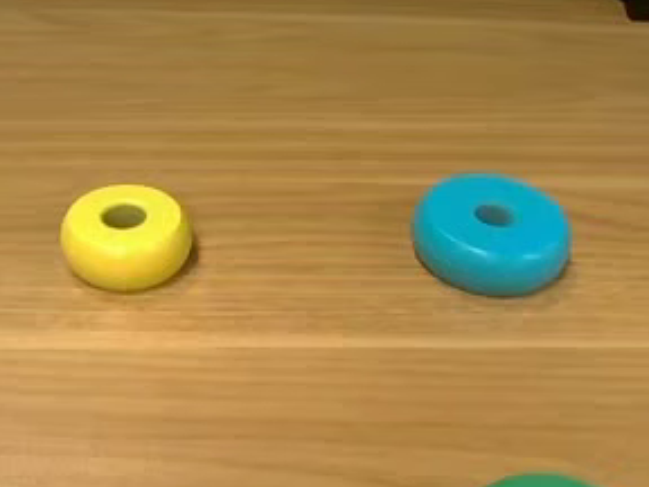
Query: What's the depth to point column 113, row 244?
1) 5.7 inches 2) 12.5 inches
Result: 2
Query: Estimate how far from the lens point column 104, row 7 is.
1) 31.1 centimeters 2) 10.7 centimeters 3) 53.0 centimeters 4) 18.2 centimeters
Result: 3
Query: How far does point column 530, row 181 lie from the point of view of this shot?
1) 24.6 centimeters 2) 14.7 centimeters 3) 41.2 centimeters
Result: 3
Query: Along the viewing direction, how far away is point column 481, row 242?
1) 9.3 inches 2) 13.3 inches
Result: 2
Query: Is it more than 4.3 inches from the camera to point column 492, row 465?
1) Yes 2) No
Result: 1
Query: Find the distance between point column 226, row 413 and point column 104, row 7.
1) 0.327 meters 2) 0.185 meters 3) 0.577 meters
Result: 1
